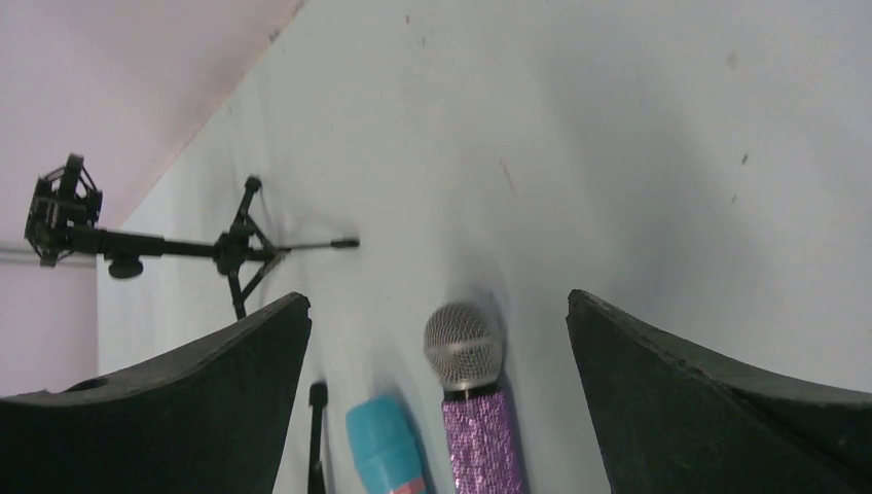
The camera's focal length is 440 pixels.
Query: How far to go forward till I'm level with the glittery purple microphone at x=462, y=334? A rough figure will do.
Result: 5 centimeters or so.
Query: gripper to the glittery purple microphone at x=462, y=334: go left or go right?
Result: Right, I think.
